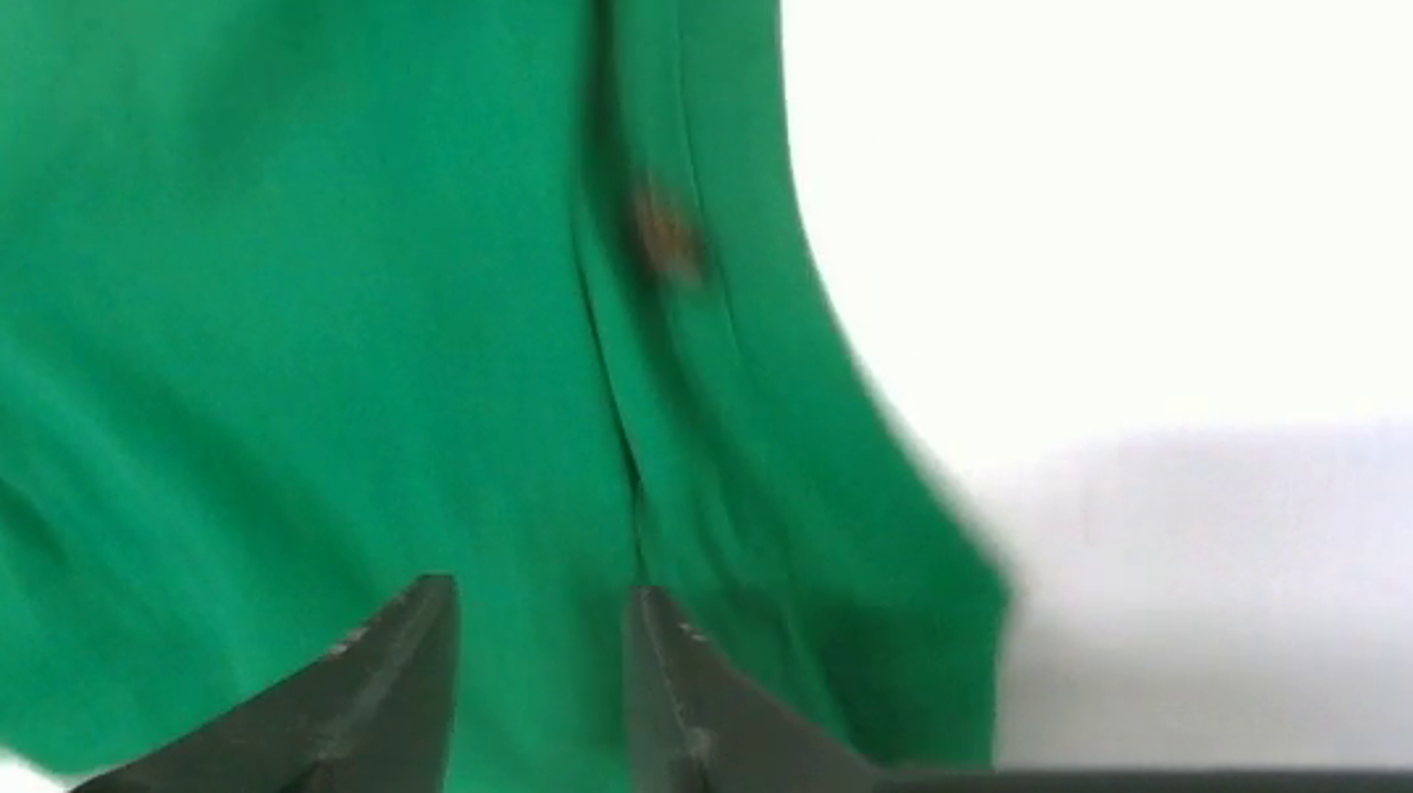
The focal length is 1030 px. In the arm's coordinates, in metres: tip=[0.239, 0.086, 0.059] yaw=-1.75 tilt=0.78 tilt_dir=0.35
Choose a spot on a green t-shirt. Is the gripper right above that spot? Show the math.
Green t-shirt: pixel (253, 237)
Spot straight below the gripper: (654, 536)
Offset right in the picture ≈ -0.088 m
Offset up in the picture ≈ 0.053 m
Picture right, in the arm's axes = (cos(yaw), sin(yaw)) = (cos(-1.75), sin(-1.75)) = (-0.178, -0.984)
Picture up, in the arm's axes = (-sin(yaw), cos(yaw)) = (0.984, -0.178)
Move = offset right × picture right + offset up × picture up = -0.088 × (-0.178, -0.984) + 0.053 × (0.984, -0.178) = (0.068, 0.077) m
New position = tip + move = (0.239, 0.086) + (0.068, 0.077) = (0.307, 0.163) m
Length of the move = √(0.068² + 0.077²) = 0.103 m
Lined up (within 0.02 m)? 0.103 ≥ 0.02, so no
